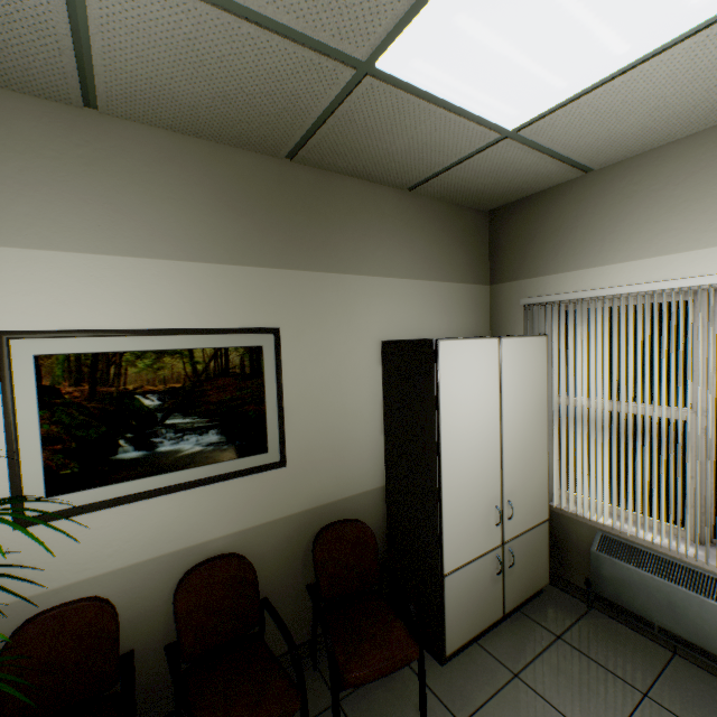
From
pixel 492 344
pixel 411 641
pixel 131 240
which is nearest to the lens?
pixel 131 240

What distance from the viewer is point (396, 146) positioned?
2.16 metres

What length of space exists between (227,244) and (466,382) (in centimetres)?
169

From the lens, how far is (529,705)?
6.78 ft

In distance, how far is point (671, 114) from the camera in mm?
1940

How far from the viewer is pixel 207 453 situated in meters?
2.06

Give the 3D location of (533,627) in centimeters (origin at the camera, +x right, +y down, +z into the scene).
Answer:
(127, 196, 261)

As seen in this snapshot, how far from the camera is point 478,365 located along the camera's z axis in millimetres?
2379

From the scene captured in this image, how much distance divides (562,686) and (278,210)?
11.2 ft

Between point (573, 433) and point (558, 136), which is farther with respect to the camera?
point (573, 433)

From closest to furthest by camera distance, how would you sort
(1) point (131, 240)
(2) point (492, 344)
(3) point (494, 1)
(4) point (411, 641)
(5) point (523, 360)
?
(3) point (494, 1)
(1) point (131, 240)
(4) point (411, 641)
(2) point (492, 344)
(5) point (523, 360)

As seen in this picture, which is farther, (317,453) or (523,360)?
(523,360)

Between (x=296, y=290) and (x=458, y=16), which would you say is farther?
(x=296, y=290)

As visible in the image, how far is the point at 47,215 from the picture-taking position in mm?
1665

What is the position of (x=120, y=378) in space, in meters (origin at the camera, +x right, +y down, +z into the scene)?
(-1.21, 0.10, 1.83)

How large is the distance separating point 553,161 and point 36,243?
302 cm

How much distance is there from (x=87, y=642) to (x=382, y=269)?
8.88 ft

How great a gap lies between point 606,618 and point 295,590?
7.59ft

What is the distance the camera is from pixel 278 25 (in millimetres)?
1320

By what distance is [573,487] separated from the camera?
283 cm

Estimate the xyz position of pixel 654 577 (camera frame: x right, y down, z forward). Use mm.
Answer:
(1932, 1428, 2338)

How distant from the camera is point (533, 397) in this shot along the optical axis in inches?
108

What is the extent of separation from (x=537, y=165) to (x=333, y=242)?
1500 millimetres
